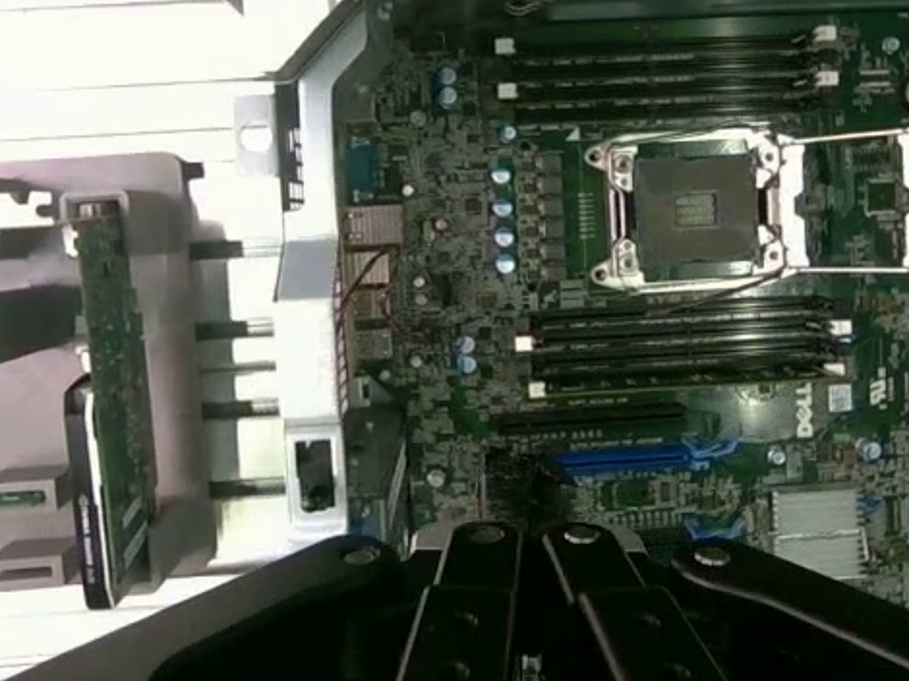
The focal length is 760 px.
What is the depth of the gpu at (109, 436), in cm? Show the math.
True size ≈ 16.3 cm
Edges: (87, 199), (124, 594)
Apparent size = √((124 − 87)² + (594 − 199)²) = 397 px
Depth = focal length × true size / apparent size = 760 × 16.3 / 397 = 31.2 cm
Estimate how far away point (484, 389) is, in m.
0.361
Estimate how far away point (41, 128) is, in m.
0.370
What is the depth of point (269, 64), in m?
0.210
